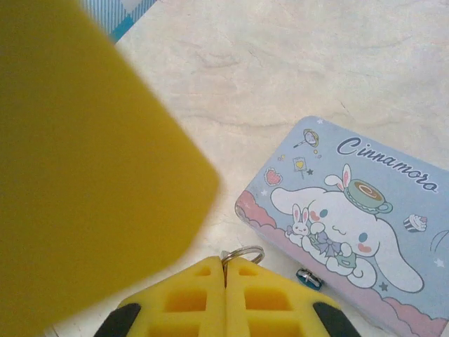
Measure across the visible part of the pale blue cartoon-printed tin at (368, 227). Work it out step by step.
True size ≈ 12.8 cm
Opposite edges: (327, 283), (419, 160)
Size in pixels = √((419 - 327)² + (283 - 160)²) = 154 px
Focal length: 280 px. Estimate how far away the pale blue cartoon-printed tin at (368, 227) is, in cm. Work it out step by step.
Depth = focal length · true size / size in pixels = 280 · 12.8 / 154 = 23.3 cm
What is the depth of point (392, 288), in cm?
19.6
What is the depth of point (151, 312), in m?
0.061
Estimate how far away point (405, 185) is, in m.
0.223
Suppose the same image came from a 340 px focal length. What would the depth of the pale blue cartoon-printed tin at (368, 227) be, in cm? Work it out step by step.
Depth = focal length · true size / size in pixels = 340 · 12.8 / 154 = 28.3 cm
